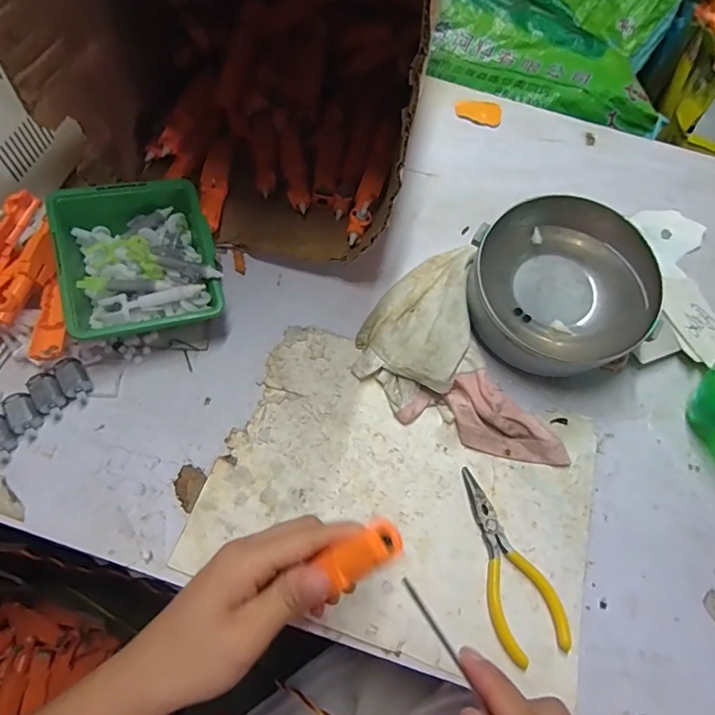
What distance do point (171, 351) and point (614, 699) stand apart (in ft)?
1.298

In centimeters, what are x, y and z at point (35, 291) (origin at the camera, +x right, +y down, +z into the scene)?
(-24.4, -5.0, 37.4)

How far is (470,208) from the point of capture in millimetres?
505

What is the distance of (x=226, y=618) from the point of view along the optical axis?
0.781 feet

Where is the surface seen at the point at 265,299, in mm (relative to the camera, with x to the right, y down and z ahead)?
(-81, -51, 433)

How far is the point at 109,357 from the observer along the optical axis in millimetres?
389

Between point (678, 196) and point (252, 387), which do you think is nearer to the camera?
point (252, 387)

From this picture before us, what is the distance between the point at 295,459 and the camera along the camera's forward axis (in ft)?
1.209

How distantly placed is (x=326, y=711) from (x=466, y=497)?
23.3 cm

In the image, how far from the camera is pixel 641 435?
1.340 feet

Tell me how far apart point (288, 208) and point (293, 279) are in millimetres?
69

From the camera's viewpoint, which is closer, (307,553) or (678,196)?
(307,553)

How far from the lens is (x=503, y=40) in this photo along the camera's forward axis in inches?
24.91

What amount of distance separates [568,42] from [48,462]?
730 mm

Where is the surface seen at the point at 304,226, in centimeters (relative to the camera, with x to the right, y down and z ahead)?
(-4.9, -12.0, 45.2)

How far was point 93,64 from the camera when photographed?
40.1 cm

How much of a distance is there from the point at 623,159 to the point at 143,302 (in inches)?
20.77

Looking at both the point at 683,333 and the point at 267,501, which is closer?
the point at 267,501

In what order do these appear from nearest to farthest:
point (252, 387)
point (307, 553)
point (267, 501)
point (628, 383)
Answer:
point (307, 553) < point (267, 501) < point (252, 387) < point (628, 383)

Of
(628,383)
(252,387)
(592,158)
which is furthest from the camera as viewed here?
(592,158)

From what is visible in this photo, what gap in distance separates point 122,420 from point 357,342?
19.2 cm

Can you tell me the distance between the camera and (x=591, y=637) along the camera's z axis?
1.099ft

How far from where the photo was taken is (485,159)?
53.9 centimetres
